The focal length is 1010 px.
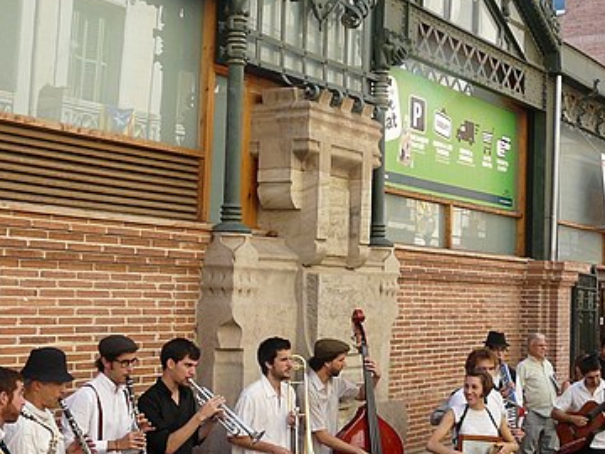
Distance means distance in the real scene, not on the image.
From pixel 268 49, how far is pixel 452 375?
191 inches

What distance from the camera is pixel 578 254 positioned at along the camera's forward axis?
1552 cm

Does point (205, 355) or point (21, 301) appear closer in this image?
point (21, 301)

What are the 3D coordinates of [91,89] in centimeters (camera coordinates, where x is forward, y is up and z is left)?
(799, 105, 161)

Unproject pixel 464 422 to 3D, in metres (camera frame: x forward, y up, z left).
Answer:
(7.41, -1.46, -1.21)

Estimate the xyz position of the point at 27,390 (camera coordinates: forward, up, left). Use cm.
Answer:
(591, -94, 156)

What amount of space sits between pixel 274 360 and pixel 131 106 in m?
2.41

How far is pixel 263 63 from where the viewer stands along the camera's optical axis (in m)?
9.33

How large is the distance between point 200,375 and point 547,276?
680cm

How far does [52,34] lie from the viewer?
7.70 metres

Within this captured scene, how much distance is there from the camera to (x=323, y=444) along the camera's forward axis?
26.2 feet

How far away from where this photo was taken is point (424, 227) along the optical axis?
12.1 meters

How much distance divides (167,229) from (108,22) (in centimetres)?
167

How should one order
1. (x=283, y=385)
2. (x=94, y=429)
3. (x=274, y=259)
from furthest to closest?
(x=274, y=259) → (x=283, y=385) → (x=94, y=429)

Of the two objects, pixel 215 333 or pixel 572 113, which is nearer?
pixel 215 333

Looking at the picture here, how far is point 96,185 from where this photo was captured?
7.96 metres

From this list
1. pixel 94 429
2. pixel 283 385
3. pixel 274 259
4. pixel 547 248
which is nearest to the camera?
pixel 94 429

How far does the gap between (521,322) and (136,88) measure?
7.35 metres

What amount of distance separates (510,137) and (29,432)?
380 inches

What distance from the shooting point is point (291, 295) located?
915 cm

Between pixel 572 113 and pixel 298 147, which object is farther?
pixel 572 113

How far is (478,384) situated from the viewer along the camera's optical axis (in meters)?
7.50

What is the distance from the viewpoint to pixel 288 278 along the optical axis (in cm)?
911
